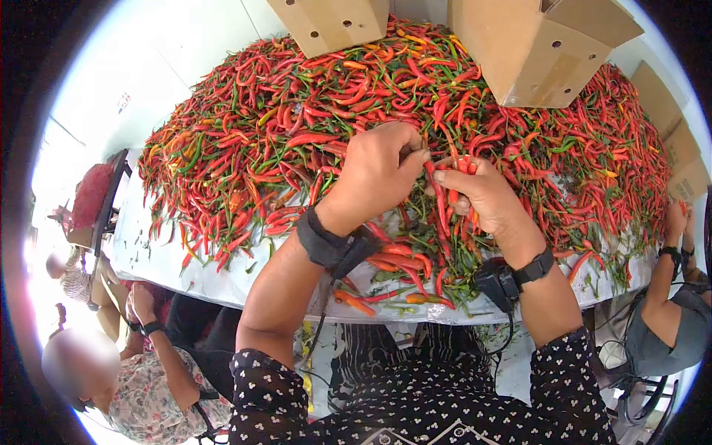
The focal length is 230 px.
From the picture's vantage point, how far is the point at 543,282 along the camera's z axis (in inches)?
8.34

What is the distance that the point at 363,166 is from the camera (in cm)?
19.9

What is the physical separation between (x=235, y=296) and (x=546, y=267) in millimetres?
450

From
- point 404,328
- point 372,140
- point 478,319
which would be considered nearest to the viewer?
point 372,140

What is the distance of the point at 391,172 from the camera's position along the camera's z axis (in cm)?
19.9

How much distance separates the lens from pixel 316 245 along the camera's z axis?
0.22m

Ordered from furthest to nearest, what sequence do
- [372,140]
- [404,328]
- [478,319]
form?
[404,328]
[478,319]
[372,140]

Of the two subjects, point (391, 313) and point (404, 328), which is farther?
point (404, 328)

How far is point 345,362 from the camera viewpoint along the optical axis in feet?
1.47

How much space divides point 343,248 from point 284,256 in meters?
0.07

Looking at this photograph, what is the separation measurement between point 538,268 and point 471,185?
0.418ft

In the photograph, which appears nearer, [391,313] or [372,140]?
[372,140]

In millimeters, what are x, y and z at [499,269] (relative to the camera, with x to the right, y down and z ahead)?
(150, 42, 248)

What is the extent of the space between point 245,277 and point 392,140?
300mm

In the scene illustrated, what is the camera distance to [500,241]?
0.800ft

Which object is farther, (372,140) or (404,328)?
(404,328)

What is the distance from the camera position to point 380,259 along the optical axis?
0.959 feet

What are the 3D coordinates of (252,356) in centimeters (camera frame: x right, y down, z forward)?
(-13.7, 13.3, 19.9)

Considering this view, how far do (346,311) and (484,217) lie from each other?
20.8cm

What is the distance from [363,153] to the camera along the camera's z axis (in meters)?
0.20

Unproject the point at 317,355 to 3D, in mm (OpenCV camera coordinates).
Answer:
(-275, 563, 942)

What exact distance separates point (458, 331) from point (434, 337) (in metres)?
0.06

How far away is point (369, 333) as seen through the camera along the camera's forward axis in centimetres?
49.7
